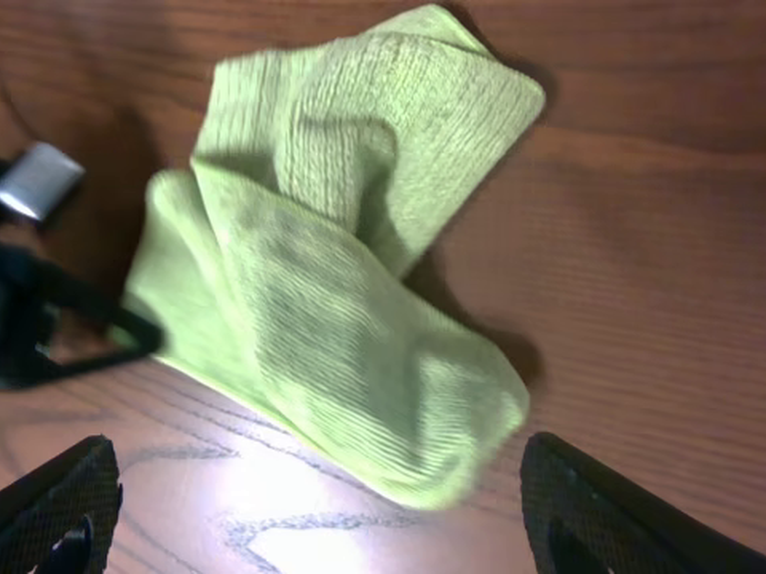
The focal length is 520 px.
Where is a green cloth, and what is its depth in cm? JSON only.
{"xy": [361, 126], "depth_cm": 24.7}
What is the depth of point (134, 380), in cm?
31.7
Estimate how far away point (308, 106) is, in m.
0.248
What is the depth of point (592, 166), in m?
0.237
